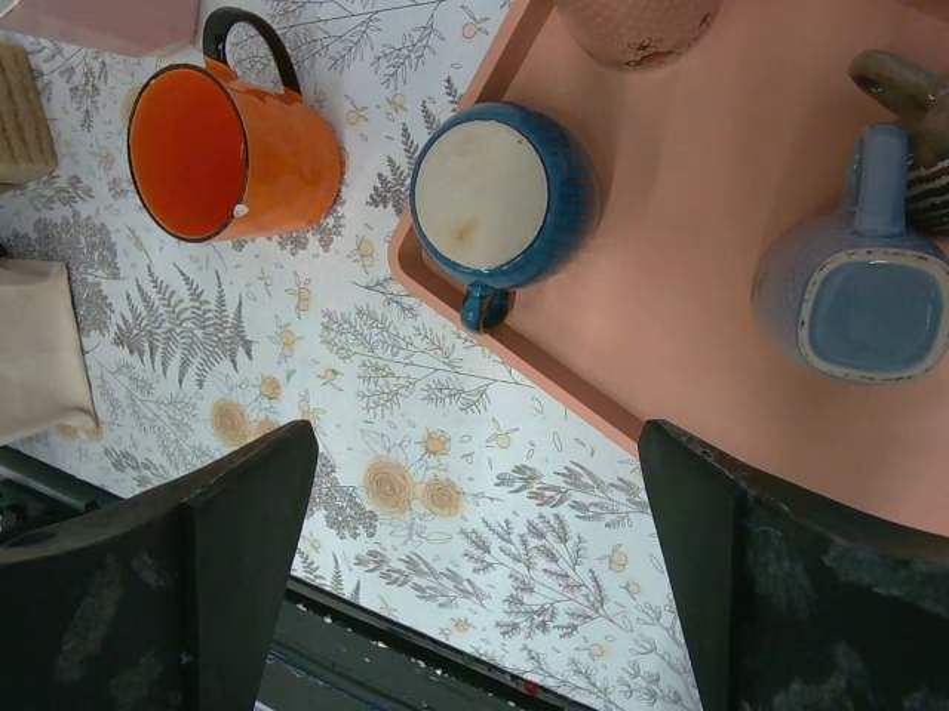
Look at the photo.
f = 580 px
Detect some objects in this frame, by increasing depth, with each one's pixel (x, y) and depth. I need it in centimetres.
1. light blue mug: [856, 294], 18.2 cm
2. striped mug: [918, 95], 20.2 cm
3. dark blue mug: [501, 196], 24.4 cm
4. pink tray: [703, 160], 27.1 cm
5. orange mug: [214, 156], 35.6 cm
6. beige cloth: [43, 375], 49.6 cm

